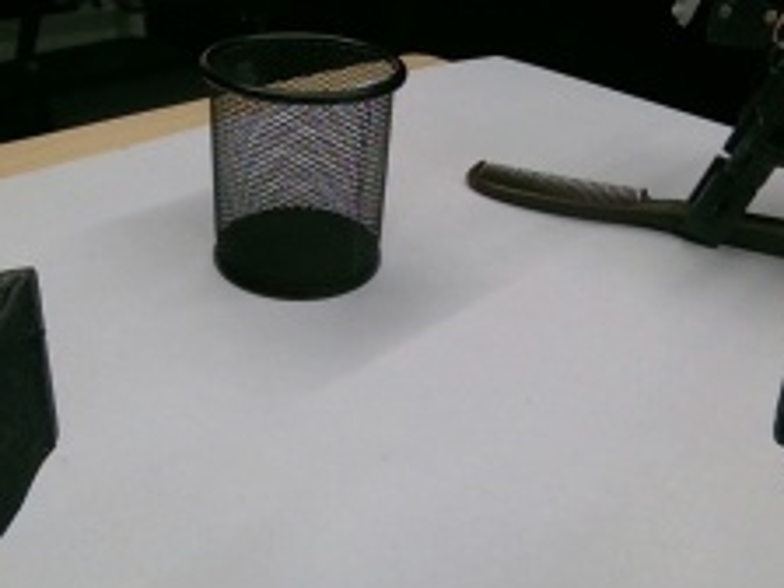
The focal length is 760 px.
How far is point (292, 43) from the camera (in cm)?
36.4
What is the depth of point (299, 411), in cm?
29.1
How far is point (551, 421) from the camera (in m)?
0.295
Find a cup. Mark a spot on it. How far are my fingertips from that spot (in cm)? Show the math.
Where the fingertips would meet: at (434, 311), depth ≈ 11.2 cm
Cup: at (278, 243), depth ≈ 33.9 cm
Ahead = object depth - fingertip depth = 33.9 - 11.2 = 22.7 cm
Right of the fingertips ≈ -5.0 cm
Down from the fingertips ≈ -2.6 cm
Straight-line distance = √(ahead² + right² + down²) = √(22.7² + (-5.0)² + (-2.6)²) = 23.4 cm
